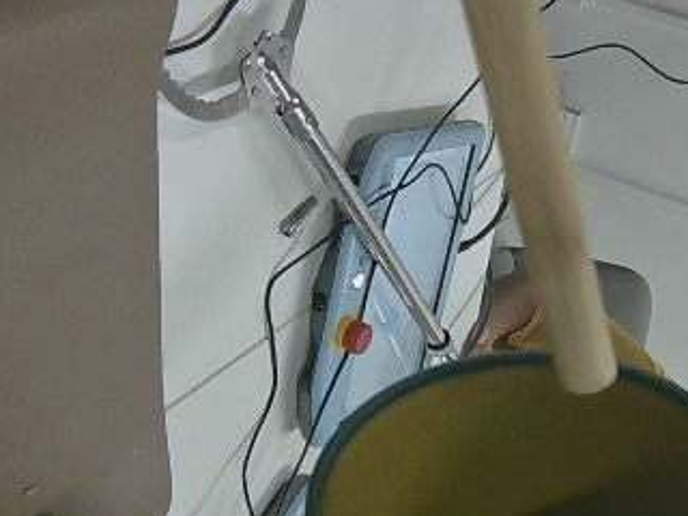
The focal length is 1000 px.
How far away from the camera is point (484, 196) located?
1.14 metres

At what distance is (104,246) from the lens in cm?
46.1

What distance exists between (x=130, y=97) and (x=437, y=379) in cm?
29.1

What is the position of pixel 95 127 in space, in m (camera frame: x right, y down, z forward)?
(-0.100, -0.053, 0.430)

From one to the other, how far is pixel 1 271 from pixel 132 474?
0.545 ft

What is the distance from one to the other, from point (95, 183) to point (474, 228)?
0.74 m

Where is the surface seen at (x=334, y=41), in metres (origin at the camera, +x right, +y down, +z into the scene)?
(-0.006, -0.161, 0.762)

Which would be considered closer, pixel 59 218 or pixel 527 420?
pixel 527 420

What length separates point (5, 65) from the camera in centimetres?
38.4

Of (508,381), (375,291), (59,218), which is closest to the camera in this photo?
(508,381)

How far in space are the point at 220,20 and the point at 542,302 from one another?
1.732 feet

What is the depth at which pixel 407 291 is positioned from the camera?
0.89 metres

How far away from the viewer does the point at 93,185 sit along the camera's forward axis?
1.454 ft

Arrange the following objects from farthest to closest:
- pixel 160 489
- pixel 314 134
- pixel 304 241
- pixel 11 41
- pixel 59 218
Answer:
pixel 304 241 > pixel 314 134 > pixel 160 489 > pixel 59 218 > pixel 11 41

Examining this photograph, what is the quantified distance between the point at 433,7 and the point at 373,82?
0.326 feet

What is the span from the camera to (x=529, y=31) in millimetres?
123

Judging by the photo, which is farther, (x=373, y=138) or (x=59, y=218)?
(x=373, y=138)

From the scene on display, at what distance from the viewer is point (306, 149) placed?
2.393ft

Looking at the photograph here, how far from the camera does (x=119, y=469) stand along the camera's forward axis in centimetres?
53.1

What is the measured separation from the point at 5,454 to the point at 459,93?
0.64m

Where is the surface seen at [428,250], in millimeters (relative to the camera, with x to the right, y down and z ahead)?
(84, -8, 992)

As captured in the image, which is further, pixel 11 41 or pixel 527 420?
pixel 11 41

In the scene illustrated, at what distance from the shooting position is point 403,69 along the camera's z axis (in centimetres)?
87.2
